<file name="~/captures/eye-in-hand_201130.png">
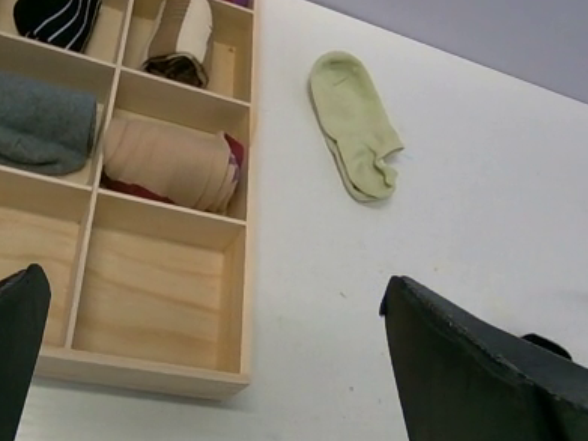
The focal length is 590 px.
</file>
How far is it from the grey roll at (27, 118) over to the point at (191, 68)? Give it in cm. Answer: 14.0 cm
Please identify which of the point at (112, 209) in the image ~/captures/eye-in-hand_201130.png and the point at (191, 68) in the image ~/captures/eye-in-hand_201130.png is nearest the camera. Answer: the point at (112, 209) in the image ~/captures/eye-in-hand_201130.png
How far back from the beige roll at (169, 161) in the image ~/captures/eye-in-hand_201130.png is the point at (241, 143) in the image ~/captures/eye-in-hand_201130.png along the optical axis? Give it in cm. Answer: 6.6 cm
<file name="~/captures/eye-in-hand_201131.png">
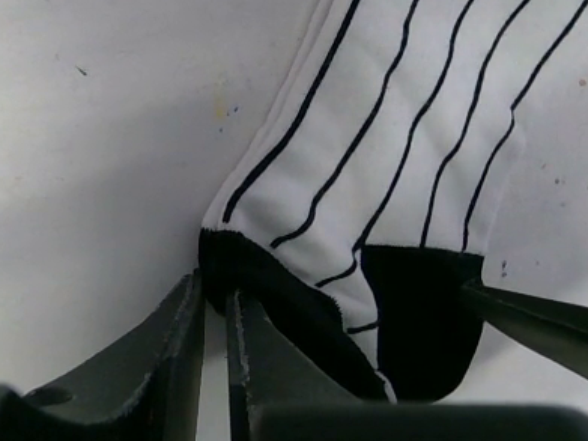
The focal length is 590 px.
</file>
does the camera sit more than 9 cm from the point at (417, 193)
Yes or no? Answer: yes
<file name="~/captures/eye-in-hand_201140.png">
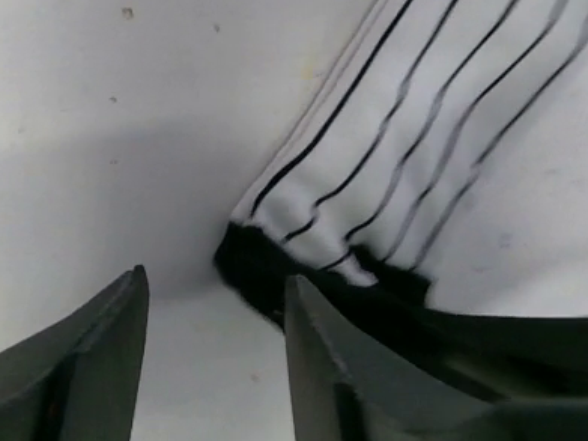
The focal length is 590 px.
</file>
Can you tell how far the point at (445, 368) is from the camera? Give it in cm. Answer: 16.8 cm
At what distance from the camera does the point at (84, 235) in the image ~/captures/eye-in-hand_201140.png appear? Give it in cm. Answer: 16.2 cm
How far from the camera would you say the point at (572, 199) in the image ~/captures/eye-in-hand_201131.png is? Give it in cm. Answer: 20.7 cm
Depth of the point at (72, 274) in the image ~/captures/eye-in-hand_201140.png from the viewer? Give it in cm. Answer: 16.3 cm
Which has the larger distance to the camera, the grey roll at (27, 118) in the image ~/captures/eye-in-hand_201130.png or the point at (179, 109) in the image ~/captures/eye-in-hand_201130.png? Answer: the point at (179, 109) in the image ~/captures/eye-in-hand_201130.png
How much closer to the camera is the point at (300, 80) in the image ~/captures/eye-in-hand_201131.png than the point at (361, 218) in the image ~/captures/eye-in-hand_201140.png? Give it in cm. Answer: 6.0 cm
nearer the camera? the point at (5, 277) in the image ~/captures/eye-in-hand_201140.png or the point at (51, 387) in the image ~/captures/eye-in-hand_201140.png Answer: the point at (51, 387) in the image ~/captures/eye-in-hand_201140.png
